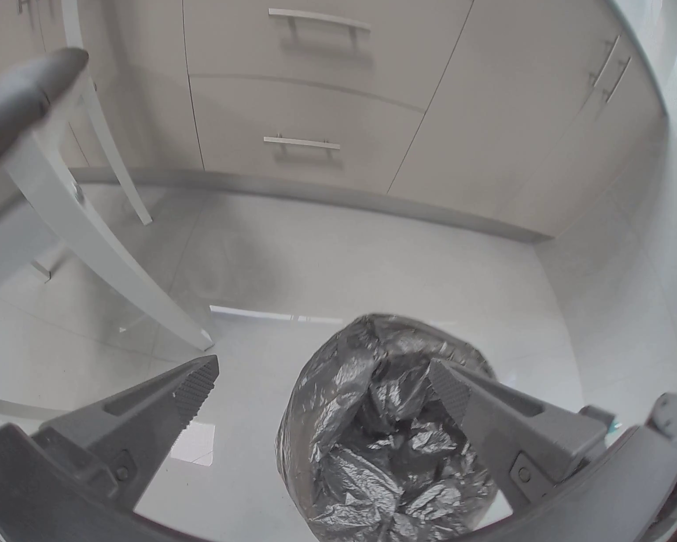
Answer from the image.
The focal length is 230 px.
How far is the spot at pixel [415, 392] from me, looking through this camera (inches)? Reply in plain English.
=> The camera's distance to the spot at pixel [415, 392] comes out to 8.8 in.
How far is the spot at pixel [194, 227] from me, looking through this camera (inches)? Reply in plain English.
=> The camera's distance to the spot at pixel [194, 227] comes out to 19.7 in.
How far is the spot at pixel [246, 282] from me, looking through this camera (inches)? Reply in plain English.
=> The camera's distance to the spot at pixel [246, 282] comes out to 18.6 in.
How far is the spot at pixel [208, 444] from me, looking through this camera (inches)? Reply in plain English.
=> The camera's distance to the spot at pixel [208, 444] comes out to 12.0 in.
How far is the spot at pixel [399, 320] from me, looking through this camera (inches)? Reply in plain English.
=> The camera's distance to the spot at pixel [399, 320] comes out to 10.3 in.
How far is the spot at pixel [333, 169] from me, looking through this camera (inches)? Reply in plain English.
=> The camera's distance to the spot at pixel [333, 169] comes out to 19.1 in.
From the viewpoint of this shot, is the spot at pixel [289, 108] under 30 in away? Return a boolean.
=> true
